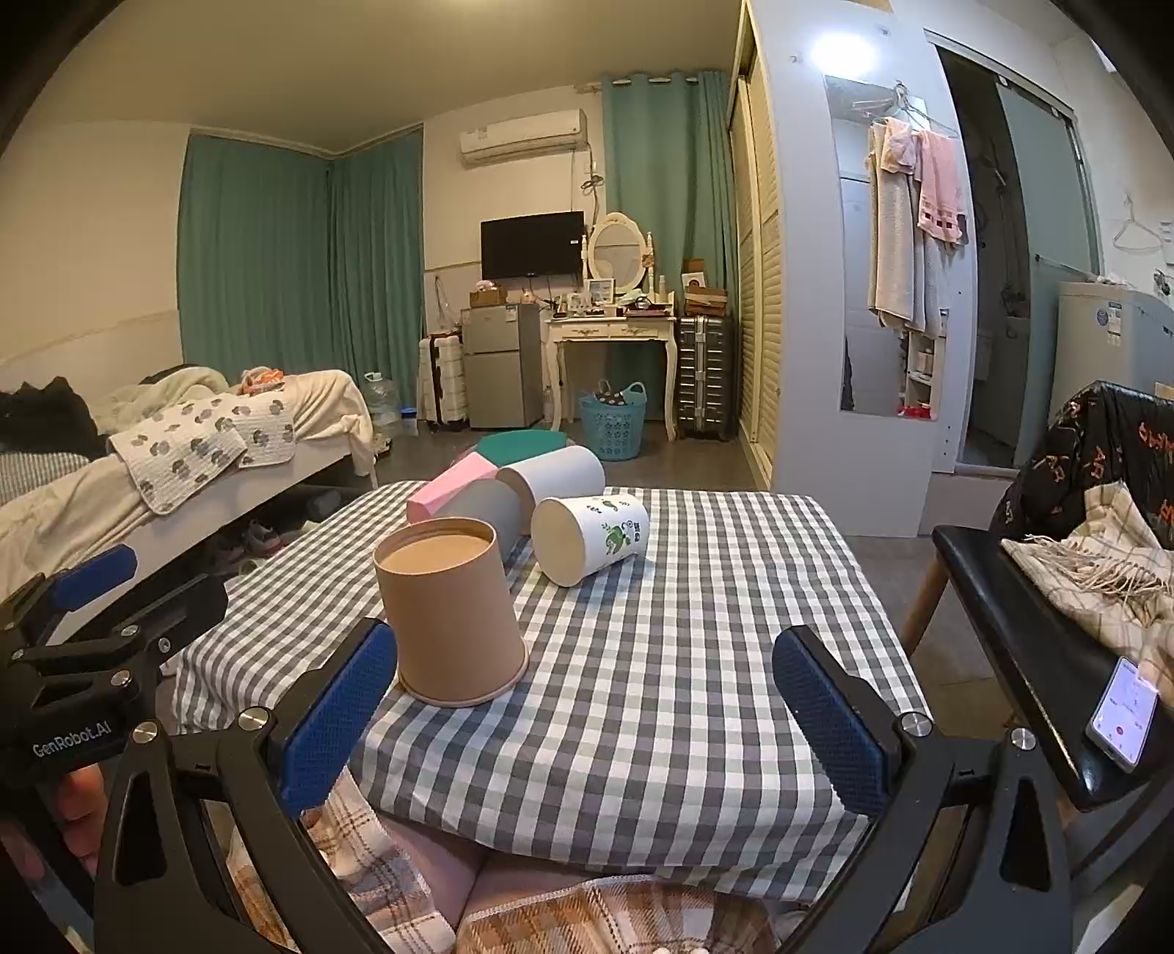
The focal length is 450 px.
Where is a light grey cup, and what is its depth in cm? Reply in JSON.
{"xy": [491, 501], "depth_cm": 36.9}
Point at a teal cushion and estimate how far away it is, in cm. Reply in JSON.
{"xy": [503, 448], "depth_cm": 87.0}
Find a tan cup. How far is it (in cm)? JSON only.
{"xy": [462, 650], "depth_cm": 22.6}
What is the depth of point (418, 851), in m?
0.163
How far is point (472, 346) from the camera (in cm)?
270.1
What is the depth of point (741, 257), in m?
2.312
